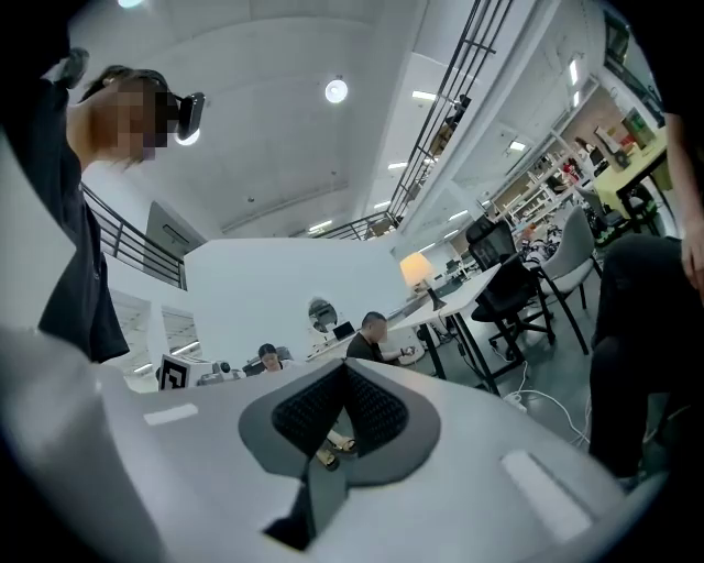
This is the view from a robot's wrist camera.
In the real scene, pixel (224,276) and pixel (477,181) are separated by 606 centimeters, point to point.
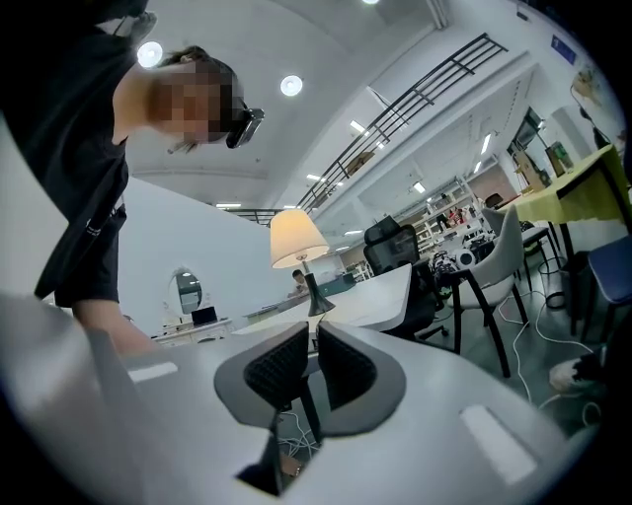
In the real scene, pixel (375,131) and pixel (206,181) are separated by 552 centimeters, point to point.
